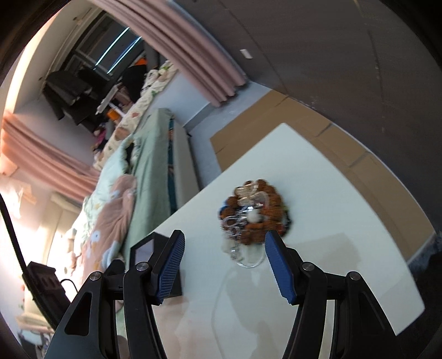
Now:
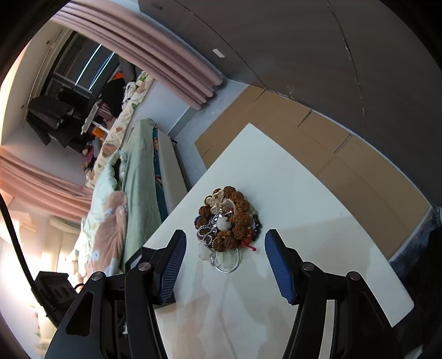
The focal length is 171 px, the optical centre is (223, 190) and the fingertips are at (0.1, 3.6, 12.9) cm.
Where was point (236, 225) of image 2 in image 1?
[268, 218]
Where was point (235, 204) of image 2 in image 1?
[269, 197]
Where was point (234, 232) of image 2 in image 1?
[265, 225]
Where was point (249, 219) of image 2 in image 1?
[280, 214]
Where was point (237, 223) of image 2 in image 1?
[269, 217]
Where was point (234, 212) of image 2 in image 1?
[266, 206]
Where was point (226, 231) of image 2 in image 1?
[256, 224]
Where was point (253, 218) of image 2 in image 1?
[284, 214]
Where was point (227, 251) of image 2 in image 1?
[253, 244]
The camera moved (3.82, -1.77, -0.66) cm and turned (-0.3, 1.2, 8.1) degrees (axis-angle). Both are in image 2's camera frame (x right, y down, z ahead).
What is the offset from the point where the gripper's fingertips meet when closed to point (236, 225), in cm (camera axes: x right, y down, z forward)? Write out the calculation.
In image 1: (268, 218)
Lens distortion: small
Without the rotation = (268, 218) rotated by (0.3, -1.2, -8.1) degrees = (268, 211)
Disparity in x = 268 - 236 = 32 px
Pixels from centre = 268 - 223 = 45 px
Depth = (focal length * move right - pixels from centre * move ahead) / disparity = (171 * 3.82 - 45 * (-0.66)) / 32 = (653.22 - (-29.7)) / 32 = 682.92 / 32 = 21.3 cm
Right of the camera = (x - centre x) * depth / focal length = (236 - 223) * 21.3 / 171 = 1.6 cm
Down from the camera = (y - centre y) * depth / focal length = (225 - 190) * 21.3 / 171 = 4.4 cm
Offset = (right, down, depth) - fingertips = (1.6, 4.4, 21.3) - (0.1, 3.6, 12.9) = (1.5, 0.8, 8.4) cm
Between the fingers? no
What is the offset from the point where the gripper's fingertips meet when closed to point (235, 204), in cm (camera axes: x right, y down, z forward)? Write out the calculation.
In image 1: (269, 197)
Lens distortion: small
Without the rotation = (269, 197) rotated by (0.3, -1.2, -8.1) degrees = (266, 190)
Disparity in x = 266 - 235 = 31 px
Pixels from centre = 266 - 223 = 43 px
Depth = (focal length * move right - pixels from centre * move ahead) / disparity = (171 * 3.82 - 43 * (-0.66)) / 31 = (653.22 - (-28.38)) / 31 = 681.6 / 31 = 22.0 cm
Right of the camera = (x - centre x) * depth / focal length = (235 - 223) * 22.0 / 171 = 1.5 cm
Down from the camera = (y - centre y) * depth / focal length = (204 - 190) * 22.0 / 171 = 1.8 cm
Offset = (right, down, depth) - fingertips = (1.5, 1.8, 22.0) - (0.1, 3.6, 12.9) = (1.4, -1.8, 9.1) cm
Between the fingers? no
